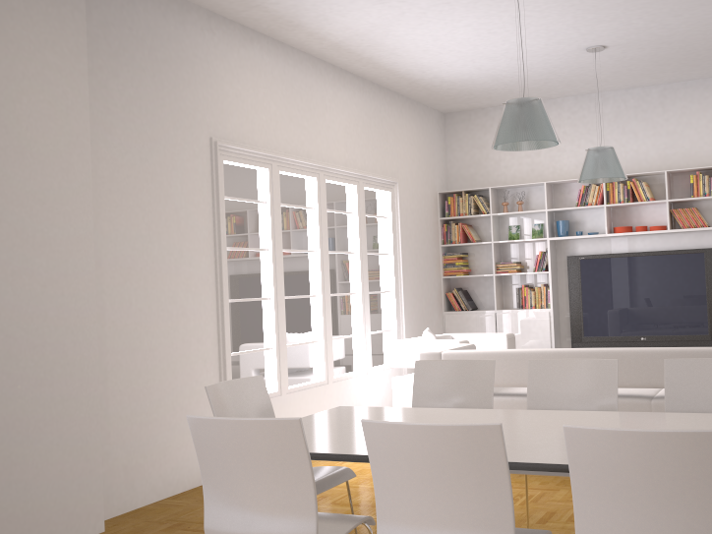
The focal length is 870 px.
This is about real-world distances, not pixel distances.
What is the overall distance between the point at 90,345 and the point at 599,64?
5938 millimetres

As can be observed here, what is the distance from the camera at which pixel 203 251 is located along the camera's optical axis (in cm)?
641

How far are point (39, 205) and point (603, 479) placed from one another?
3515 mm

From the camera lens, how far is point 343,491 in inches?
230

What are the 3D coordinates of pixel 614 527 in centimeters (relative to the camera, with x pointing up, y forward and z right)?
(-76, 251, 75)

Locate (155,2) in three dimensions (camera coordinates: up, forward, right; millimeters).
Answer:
(1828, 6074, -1381)

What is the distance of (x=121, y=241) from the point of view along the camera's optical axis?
565 centimetres

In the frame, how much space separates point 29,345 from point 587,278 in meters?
6.85

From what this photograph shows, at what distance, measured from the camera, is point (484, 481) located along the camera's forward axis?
268 cm

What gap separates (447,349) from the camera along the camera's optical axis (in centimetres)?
666

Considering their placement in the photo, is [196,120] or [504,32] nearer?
[196,120]

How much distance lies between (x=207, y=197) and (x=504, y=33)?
302 centimetres

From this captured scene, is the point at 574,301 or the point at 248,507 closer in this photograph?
the point at 248,507

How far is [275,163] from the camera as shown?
7353mm

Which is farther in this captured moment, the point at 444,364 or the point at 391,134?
the point at 391,134

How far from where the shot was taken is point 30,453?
185 inches

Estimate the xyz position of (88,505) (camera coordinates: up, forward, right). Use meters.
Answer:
(-1.36, 5.04, -1.53)

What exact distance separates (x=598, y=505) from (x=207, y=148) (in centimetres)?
466

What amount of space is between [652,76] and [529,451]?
23.6 ft

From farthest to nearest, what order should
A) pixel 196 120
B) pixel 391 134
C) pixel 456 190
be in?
pixel 456 190 → pixel 391 134 → pixel 196 120

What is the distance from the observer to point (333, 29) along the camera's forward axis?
7240mm

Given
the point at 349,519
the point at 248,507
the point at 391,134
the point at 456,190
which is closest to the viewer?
the point at 248,507

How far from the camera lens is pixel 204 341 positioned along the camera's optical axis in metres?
6.36
